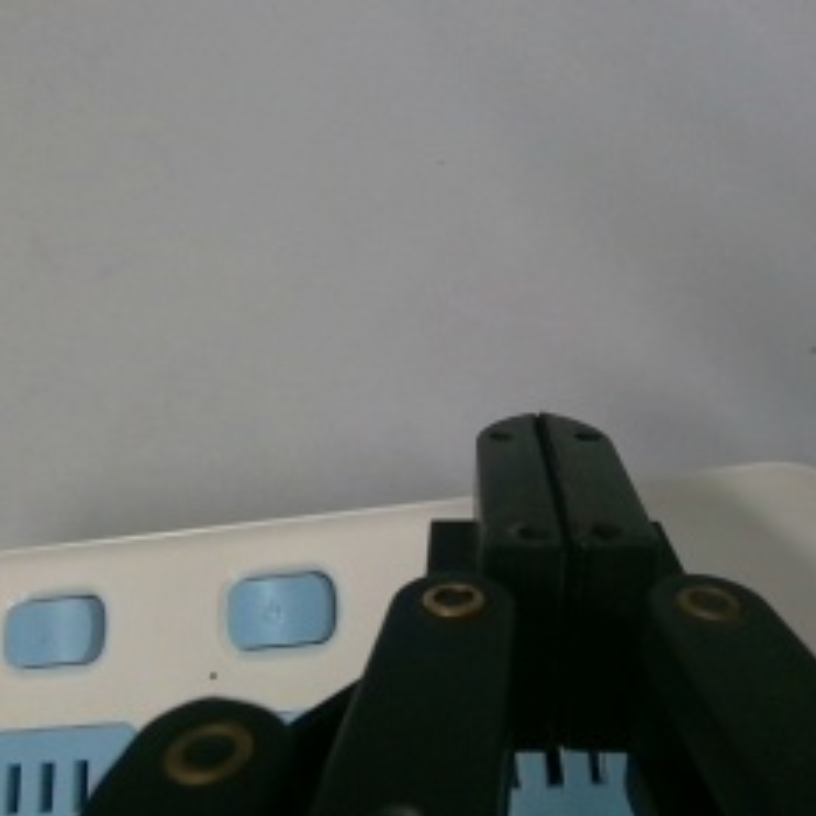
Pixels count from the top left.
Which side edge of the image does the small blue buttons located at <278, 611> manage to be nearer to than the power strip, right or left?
right
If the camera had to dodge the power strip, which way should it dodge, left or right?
right
